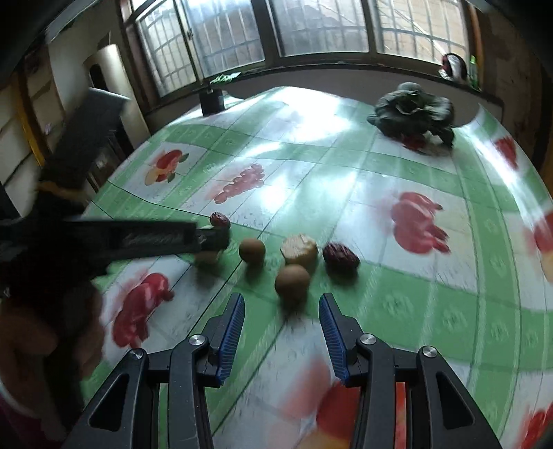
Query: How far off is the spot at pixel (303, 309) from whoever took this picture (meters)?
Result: roughly 0.145 meters
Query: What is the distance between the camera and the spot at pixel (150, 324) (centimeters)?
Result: roughly 15.5 centimeters
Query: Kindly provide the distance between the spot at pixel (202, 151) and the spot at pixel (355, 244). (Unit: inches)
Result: roughly 12.3 inches
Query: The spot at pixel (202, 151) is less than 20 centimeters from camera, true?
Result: no
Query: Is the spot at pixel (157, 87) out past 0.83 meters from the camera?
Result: yes
